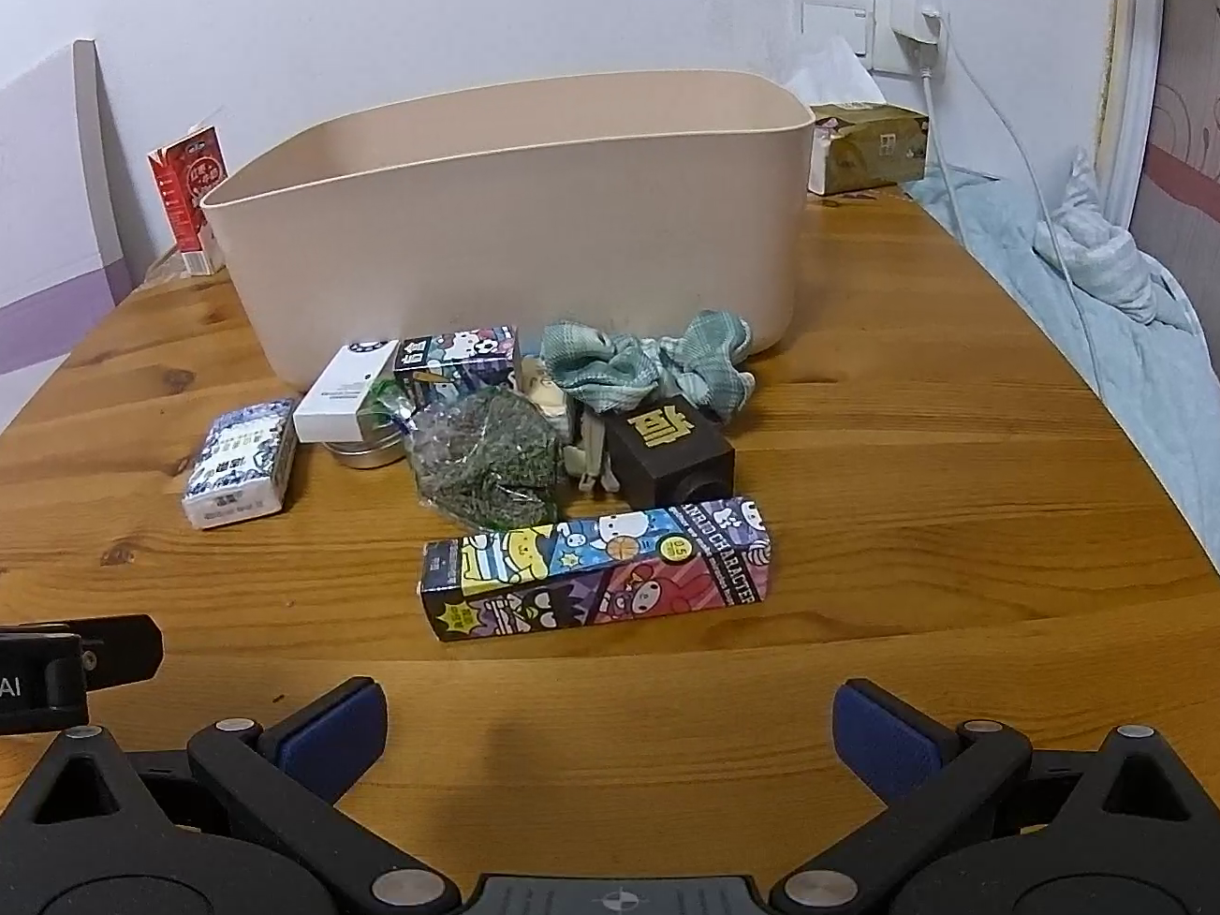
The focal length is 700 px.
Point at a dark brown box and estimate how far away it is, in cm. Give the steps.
Pixel: (672, 450)
Edge pixels: (611, 462), (730, 443)
Size in pixels = √((730 - 611)² + (462 - 443)²) = 121 px
Real size ≈ 4.3 cm
Distance = focal length · real size / size in pixels = 700 · 4.3 / 121 = 24.9 cm
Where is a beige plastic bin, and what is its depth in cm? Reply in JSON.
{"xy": [523, 229], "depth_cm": 26.5}
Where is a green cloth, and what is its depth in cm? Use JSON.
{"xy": [654, 365], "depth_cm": 25.9}
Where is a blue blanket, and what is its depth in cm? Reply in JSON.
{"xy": [1094, 276], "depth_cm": 49.8}
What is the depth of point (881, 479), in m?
0.267
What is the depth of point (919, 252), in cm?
42.7
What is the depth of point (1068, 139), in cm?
60.5
